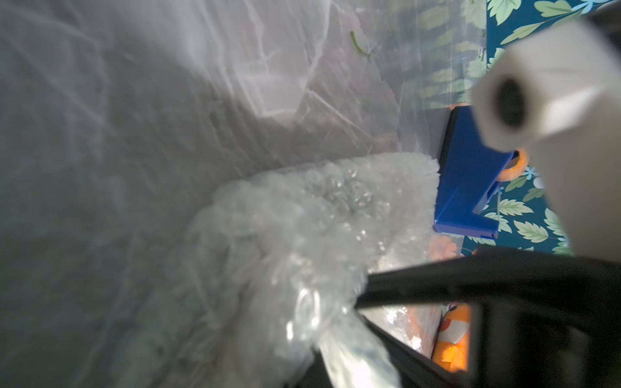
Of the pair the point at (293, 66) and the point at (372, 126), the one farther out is the point at (372, 126).
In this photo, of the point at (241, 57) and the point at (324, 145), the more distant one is the point at (324, 145).
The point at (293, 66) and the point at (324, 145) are 0.034 meters apart.
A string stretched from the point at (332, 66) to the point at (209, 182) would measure 0.075 meters.
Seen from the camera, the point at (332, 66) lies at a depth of 0.100 meters.
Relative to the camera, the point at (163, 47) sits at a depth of 0.055 meters.
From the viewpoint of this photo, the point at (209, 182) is 0.068 meters away.
